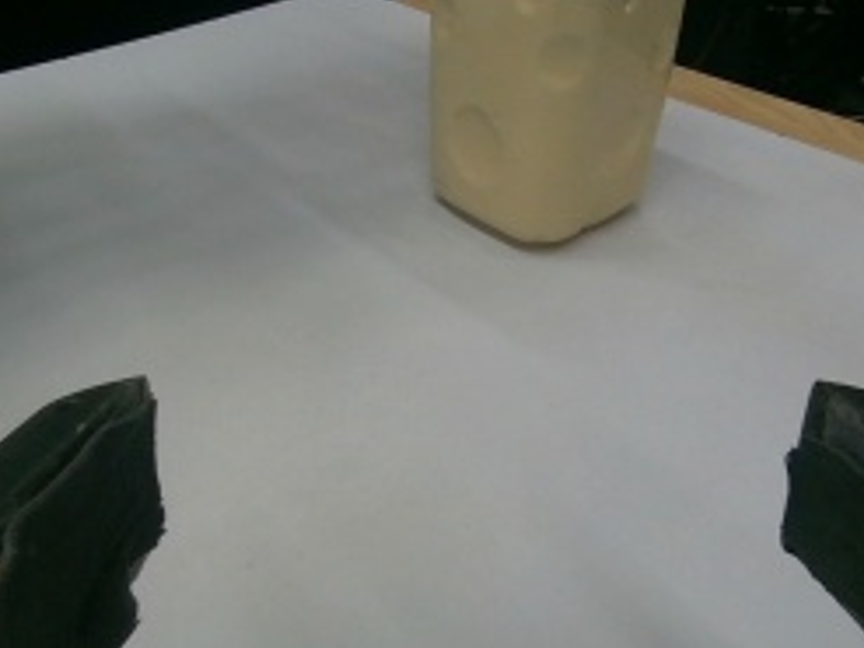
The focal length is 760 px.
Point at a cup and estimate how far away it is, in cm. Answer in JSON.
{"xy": [550, 50], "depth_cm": 27.1}
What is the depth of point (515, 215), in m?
0.32
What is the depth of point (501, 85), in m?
0.29
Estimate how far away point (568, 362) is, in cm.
27.9
